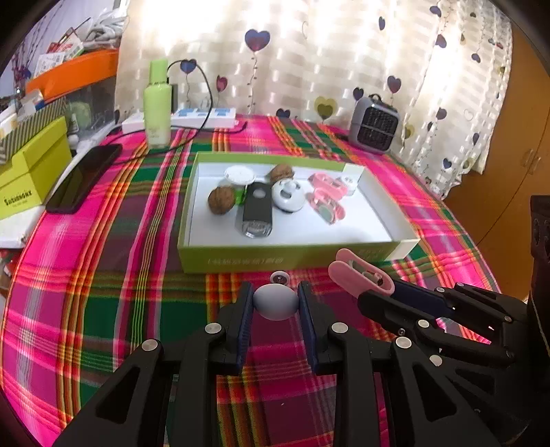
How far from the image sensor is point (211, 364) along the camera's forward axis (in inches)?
2.45

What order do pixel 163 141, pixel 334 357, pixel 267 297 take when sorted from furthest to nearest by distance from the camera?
pixel 163 141 → pixel 267 297 → pixel 334 357

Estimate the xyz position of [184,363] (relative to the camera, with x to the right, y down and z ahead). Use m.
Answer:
(-0.030, 0.043, 0.056)

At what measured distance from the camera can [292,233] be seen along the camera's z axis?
21.5 cm

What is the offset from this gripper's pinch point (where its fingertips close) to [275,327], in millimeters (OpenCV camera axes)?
(0, 35, 16)

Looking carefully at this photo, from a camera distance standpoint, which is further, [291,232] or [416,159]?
[416,159]

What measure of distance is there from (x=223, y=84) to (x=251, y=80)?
0.072 m

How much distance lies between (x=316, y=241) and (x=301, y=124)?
39.6 centimetres

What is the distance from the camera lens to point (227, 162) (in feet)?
0.804

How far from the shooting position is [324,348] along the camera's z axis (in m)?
0.069

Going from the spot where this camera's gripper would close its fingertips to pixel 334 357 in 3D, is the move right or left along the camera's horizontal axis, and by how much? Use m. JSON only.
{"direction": "right", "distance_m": 0.022}

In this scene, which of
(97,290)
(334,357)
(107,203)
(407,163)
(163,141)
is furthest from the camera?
(407,163)

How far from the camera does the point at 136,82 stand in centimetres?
35.5

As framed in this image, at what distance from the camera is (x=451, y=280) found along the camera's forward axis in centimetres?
20.9

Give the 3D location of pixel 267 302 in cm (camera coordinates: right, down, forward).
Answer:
(-0.4, 3.6, 10.7)

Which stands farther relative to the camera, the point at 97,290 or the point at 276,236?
the point at 276,236

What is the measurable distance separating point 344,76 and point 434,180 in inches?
25.86

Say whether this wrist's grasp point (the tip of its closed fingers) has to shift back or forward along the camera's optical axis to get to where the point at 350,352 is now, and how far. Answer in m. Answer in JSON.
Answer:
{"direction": "back", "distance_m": 0.068}

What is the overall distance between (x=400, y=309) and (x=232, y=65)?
58.0 cm

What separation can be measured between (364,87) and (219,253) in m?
0.639

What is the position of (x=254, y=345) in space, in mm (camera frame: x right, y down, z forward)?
(-14, 79, 135)

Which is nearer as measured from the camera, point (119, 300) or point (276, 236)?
point (119, 300)

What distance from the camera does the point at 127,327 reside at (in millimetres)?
118

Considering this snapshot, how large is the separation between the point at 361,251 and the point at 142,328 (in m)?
0.194

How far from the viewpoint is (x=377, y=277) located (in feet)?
0.432

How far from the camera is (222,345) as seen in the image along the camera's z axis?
7.2cm

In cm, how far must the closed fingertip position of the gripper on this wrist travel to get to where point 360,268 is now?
6.1
